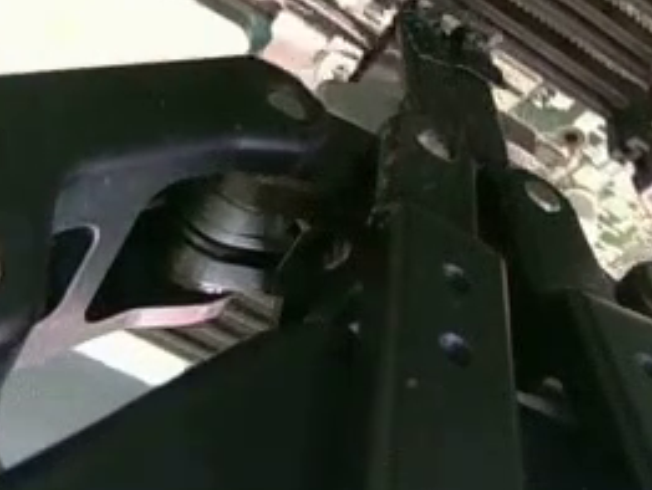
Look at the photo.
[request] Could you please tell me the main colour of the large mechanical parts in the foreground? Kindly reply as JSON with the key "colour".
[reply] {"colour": "black"}
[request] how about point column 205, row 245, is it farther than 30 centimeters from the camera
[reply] nope
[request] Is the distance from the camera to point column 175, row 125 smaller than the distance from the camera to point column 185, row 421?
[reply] nope
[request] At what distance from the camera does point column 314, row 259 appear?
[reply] roughly 11.2 centimeters
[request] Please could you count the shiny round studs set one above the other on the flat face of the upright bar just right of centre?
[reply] There are two shiny round studs on that face.
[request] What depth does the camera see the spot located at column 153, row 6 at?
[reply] roughly 16.1 centimeters
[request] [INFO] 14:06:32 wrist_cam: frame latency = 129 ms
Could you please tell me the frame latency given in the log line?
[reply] 129 ms
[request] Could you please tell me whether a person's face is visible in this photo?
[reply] No, there is no person's face visible in the photo.
